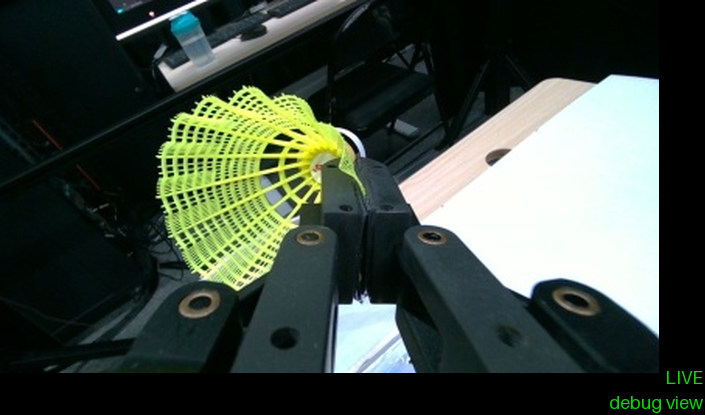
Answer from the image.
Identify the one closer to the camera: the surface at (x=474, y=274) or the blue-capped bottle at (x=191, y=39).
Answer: surface at (x=474, y=274)
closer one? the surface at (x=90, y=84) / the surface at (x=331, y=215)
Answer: surface at (x=331, y=215)
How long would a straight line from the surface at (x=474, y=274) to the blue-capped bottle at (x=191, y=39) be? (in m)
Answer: 1.23
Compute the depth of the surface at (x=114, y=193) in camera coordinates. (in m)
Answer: 1.68
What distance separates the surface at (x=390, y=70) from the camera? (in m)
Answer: 1.36
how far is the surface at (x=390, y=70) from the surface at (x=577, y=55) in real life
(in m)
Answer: 0.65
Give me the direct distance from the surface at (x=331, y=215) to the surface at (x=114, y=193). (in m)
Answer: 1.93
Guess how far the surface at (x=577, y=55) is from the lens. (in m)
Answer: 1.17
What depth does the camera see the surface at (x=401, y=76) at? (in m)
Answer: 1.30
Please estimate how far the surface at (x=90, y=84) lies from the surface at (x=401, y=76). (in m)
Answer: 1.23
